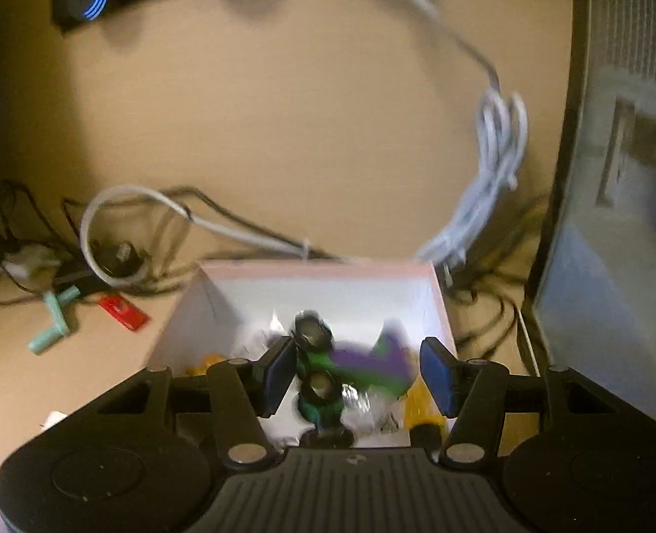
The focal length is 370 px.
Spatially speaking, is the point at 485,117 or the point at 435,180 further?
the point at 435,180

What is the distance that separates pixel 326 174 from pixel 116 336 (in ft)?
0.883

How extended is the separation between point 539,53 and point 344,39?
0.158 m

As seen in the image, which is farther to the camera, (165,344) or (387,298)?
(387,298)

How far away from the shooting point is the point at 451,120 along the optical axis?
0.909 feet

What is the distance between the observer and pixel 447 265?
0.325 meters

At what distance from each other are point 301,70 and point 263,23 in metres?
0.054

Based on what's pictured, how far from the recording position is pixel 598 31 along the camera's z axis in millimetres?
134

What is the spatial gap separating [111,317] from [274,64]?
0.307 metres

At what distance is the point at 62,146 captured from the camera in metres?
0.352

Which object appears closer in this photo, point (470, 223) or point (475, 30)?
point (475, 30)

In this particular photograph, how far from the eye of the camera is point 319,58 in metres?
0.265

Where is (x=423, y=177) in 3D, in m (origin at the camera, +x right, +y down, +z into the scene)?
(0.084, -0.079, 0.313)

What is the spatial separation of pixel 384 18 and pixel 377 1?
0.016 m

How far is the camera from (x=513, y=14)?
208mm

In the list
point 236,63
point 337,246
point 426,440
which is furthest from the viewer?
point 337,246

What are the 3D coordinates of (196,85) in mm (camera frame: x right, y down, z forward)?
(-123, -163, 294)

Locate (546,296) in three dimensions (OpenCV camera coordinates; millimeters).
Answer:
(163, 24, 243)

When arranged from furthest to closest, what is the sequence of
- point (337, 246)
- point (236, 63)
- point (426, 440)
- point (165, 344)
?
point (337, 246)
point (236, 63)
point (165, 344)
point (426, 440)

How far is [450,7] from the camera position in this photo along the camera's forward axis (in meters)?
0.219

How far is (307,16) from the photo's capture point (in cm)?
24.4

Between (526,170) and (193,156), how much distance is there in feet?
1.026

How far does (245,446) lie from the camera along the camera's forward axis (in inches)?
2.31
